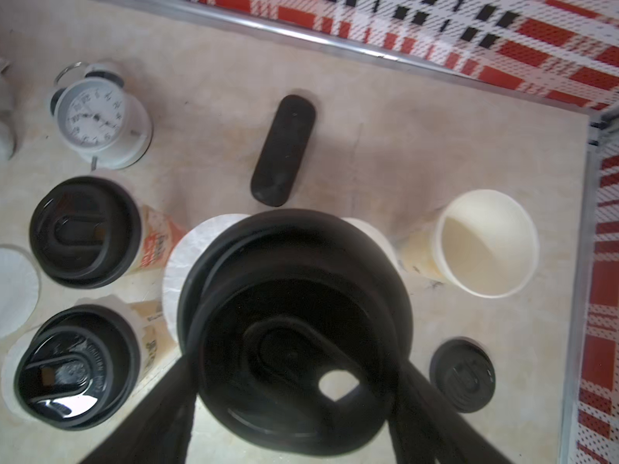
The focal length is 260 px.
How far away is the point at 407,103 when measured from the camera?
0.436m

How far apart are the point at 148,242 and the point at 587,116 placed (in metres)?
0.675

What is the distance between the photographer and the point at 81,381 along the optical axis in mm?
187

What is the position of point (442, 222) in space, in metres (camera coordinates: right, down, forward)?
(0.114, -0.008, 0.237)

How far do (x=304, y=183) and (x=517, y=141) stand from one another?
0.350m

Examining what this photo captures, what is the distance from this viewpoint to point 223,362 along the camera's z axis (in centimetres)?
8.8

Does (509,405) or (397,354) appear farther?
(509,405)

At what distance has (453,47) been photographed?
0.450 metres

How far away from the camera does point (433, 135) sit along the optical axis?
0.435 m

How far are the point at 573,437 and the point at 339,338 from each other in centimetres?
58.5

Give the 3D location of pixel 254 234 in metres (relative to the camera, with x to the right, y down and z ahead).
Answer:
(-0.020, 0.001, 0.091)

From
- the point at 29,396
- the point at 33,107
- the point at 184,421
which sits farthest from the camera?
the point at 33,107

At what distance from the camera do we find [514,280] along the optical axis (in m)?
0.242

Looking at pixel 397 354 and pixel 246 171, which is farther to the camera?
pixel 246 171

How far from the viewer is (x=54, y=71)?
0.386m

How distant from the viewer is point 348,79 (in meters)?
0.431

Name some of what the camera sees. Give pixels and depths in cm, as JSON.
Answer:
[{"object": "black lid", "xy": [291, 289], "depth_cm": 8.5}]
